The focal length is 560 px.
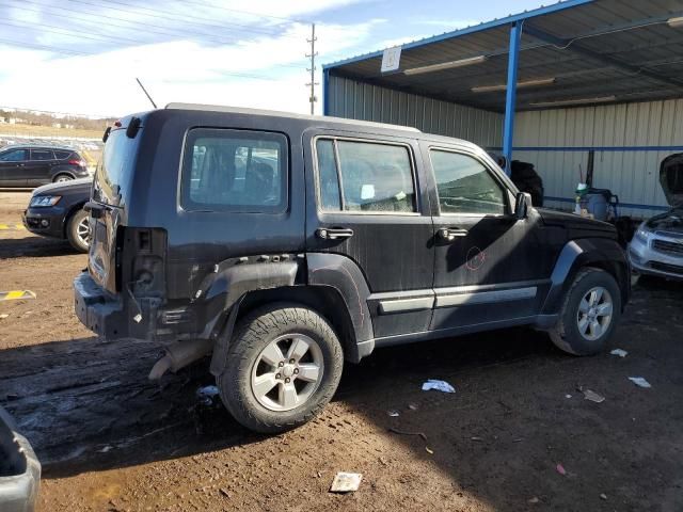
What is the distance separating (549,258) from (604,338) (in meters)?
1.11

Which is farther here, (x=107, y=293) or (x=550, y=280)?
(x=550, y=280)

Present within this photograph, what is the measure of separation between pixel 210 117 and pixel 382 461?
7.58 ft

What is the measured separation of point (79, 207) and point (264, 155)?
698 cm

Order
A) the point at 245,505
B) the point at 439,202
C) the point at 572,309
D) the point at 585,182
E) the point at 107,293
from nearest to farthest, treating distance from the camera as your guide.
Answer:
1. the point at 245,505
2. the point at 107,293
3. the point at 439,202
4. the point at 572,309
5. the point at 585,182

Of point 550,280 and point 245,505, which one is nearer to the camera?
point 245,505

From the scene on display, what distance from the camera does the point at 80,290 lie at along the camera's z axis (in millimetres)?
3725

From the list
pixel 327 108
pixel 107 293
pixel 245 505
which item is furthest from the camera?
pixel 327 108

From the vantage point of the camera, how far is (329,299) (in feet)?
12.4

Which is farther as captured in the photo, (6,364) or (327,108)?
(327,108)

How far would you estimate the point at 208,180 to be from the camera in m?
3.37

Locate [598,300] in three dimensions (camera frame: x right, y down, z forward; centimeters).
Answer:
(237, 41, 520)

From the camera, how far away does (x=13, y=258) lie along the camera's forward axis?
9398mm

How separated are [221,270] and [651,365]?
4.05 metres

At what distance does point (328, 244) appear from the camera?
3691 millimetres

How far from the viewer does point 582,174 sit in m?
18.0

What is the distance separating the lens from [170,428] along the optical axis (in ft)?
12.1

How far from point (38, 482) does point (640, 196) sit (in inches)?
700

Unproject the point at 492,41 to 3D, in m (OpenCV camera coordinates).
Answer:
(2.88, -4.11, 10.75)

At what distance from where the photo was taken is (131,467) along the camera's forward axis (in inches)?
128

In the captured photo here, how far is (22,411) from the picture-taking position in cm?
388

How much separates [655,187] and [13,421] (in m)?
17.4

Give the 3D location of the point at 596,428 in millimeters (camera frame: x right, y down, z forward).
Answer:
(1745, 1181, 3859)
